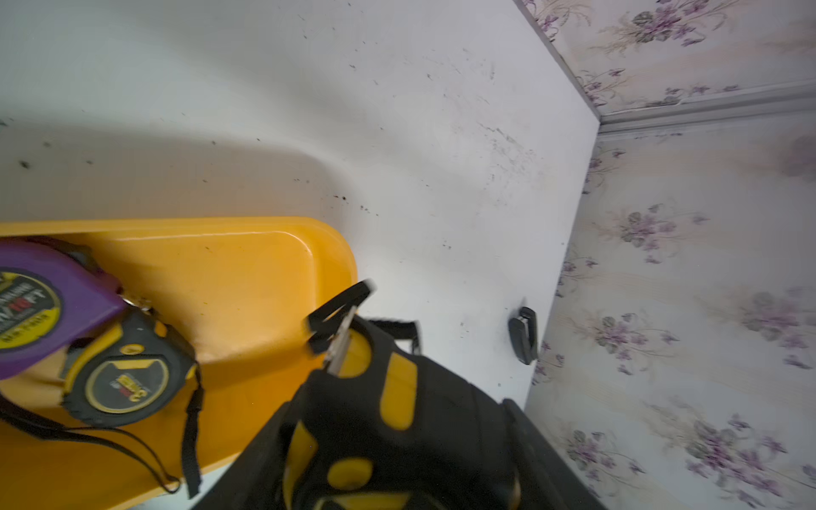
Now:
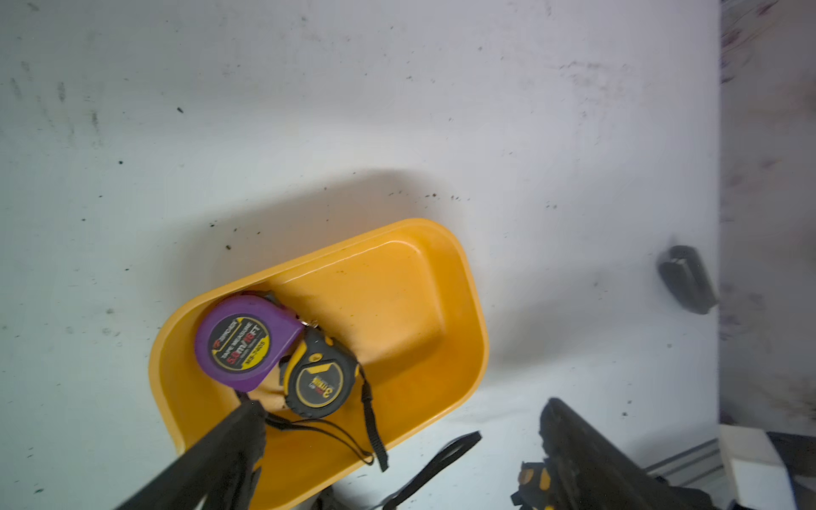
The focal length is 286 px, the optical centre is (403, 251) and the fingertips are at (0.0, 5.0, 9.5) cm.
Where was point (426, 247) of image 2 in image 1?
[319, 251]
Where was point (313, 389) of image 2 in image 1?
[117, 389]
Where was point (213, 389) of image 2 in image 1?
out of view
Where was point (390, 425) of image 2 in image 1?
[217, 443]
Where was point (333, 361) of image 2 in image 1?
[158, 357]
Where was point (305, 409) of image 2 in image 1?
[94, 413]
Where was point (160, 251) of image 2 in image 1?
out of view
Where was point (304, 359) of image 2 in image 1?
[113, 349]
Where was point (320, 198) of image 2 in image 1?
[202, 151]
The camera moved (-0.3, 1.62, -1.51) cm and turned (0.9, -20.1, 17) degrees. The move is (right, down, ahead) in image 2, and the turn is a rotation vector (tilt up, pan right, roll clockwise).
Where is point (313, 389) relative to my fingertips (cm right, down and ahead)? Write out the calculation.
In image 1: (117, 389)
Lens distortion: small, but non-square pixels can throw off triangulation
Estimated depth ~ 24.3 cm
Right of the camera ~ -7.6 cm
Down from the camera ~ 10.9 cm
Offset = (right, down, depth) - fingertips = (-7.6, 10.9, 24.3) - (0.0, 5.0, 9.5) = (-7.6, 5.9, 14.8) cm
Between the fingers? no
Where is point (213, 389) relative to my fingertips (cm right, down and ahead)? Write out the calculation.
In image 1: out of view, so can't triangulate
Estimated depth ~ 24.2 cm
Right of the camera ~ -16.0 cm
Down from the camera ~ 10.9 cm
Offset = (right, down, depth) - fingertips = (-16.0, 10.9, 24.2) - (0.0, 5.0, 9.5) = (-16.0, 5.9, 14.7) cm
Between the fingers? no
